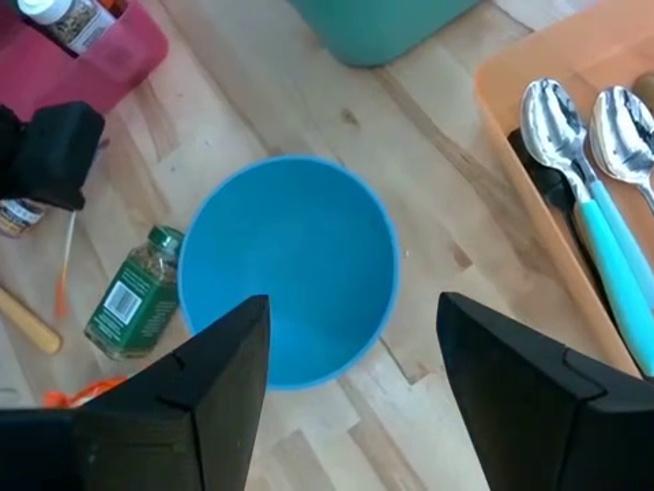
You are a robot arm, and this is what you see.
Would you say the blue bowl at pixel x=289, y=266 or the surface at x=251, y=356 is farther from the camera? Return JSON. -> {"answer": "blue bowl at pixel x=289, y=266"}
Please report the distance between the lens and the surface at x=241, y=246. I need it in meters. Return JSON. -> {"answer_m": 0.340}
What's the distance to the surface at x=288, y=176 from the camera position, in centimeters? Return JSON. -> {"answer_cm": 30.9}
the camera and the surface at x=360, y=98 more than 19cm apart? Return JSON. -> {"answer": true}
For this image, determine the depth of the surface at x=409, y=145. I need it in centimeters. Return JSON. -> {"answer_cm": 34.7}
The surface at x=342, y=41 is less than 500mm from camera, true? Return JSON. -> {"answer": true}
